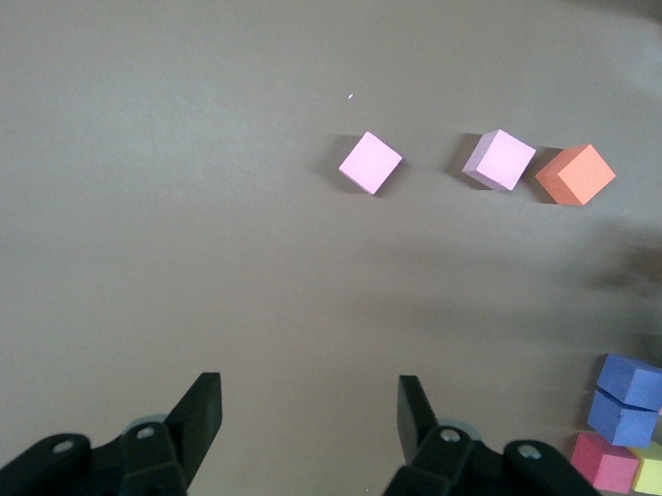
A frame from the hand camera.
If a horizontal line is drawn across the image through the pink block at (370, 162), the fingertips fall below it.
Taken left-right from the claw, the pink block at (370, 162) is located 6 cm right.
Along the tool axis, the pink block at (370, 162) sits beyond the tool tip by 39 cm.
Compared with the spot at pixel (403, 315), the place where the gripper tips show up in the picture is lower.
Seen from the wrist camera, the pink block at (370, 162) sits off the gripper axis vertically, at 15 cm up.
